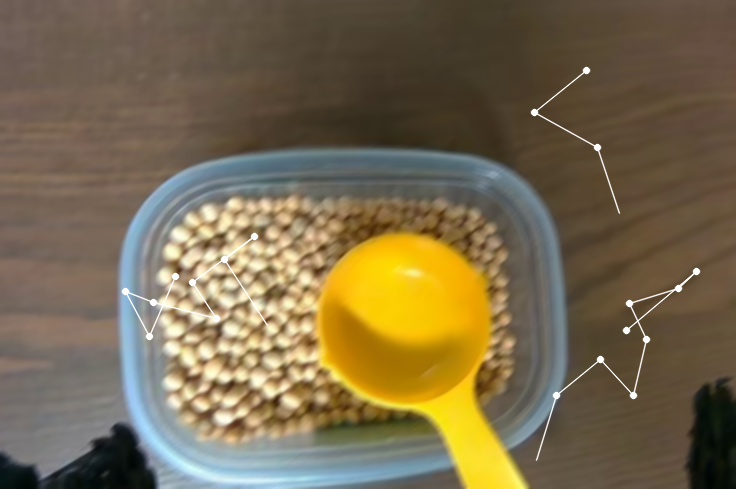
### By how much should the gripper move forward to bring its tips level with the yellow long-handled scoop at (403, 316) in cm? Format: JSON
{"value_cm": 11.1}

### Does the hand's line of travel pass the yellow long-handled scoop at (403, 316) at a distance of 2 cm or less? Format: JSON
{"value": false}

